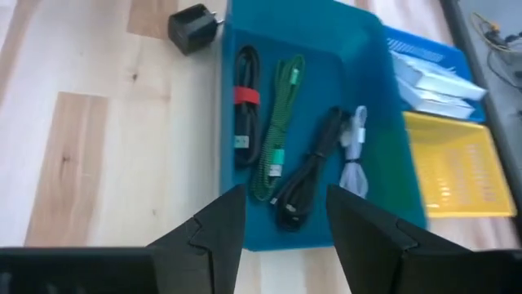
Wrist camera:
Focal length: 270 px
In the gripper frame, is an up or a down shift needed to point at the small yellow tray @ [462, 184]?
down
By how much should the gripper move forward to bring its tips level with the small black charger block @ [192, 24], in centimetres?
20
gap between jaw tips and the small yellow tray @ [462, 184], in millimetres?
364
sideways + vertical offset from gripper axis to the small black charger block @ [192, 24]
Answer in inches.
3 left, 3 up
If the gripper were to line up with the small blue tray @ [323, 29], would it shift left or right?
right
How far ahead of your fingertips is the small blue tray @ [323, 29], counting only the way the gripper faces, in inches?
11
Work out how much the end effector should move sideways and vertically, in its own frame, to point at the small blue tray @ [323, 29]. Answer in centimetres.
7 right, 8 up
